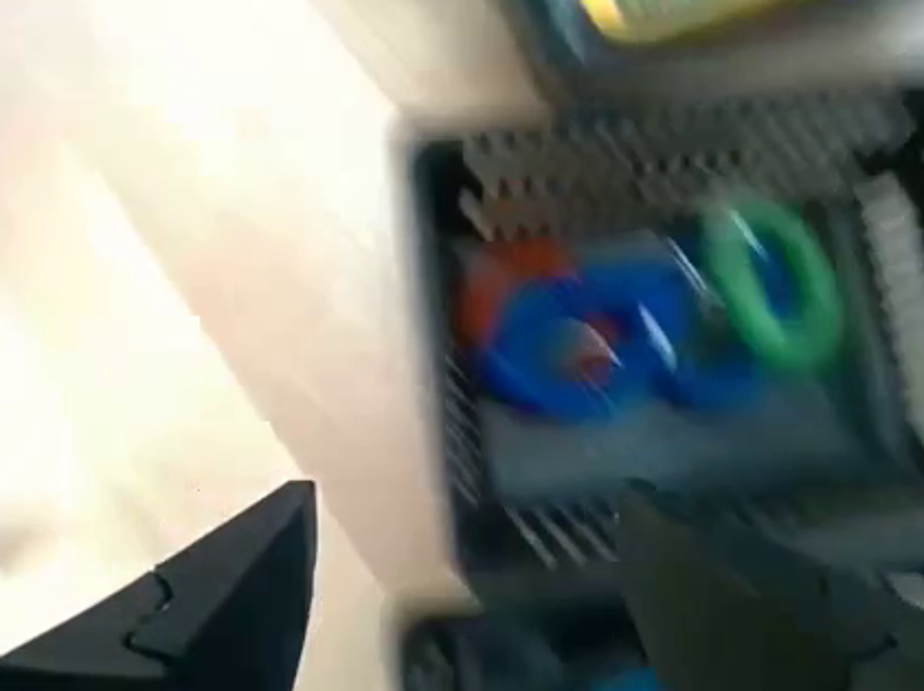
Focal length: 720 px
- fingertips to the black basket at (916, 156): 18.0 centimetres
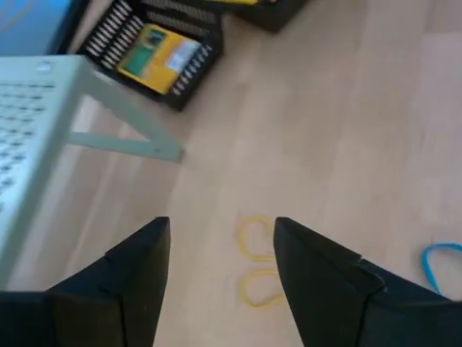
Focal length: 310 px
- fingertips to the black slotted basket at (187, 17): 29.9 centimetres
